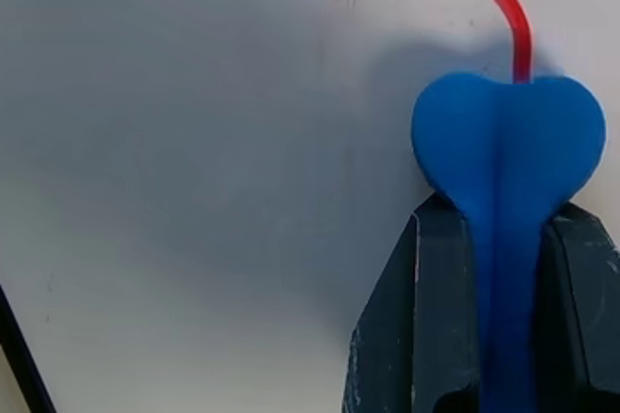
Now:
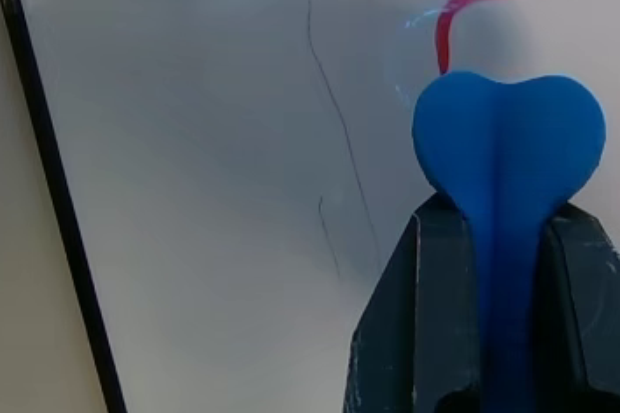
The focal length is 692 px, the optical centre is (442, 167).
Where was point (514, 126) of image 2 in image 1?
moved
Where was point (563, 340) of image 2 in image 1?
on the gripper
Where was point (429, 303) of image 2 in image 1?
on the gripper
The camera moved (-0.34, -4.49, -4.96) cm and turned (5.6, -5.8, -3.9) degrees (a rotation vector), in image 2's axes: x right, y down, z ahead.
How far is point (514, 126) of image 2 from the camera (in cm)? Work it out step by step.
In image 1: it moved, so can't triangulate
Depth: about 10.9 cm
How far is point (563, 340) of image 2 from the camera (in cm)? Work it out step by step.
In image 1: it moves with the camera, so can't triangulate
Depth: about 8.6 cm
